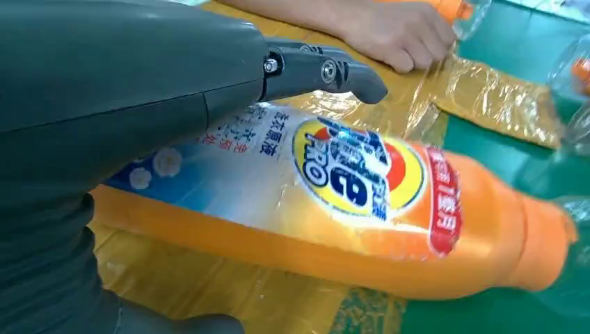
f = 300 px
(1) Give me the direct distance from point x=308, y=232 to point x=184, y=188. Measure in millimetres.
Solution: roughly 53 millimeters
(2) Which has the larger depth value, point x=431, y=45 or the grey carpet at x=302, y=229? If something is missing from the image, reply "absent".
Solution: absent
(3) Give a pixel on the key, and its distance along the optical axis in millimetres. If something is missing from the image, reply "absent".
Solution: absent
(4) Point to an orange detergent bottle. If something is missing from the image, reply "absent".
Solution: x=348, y=202
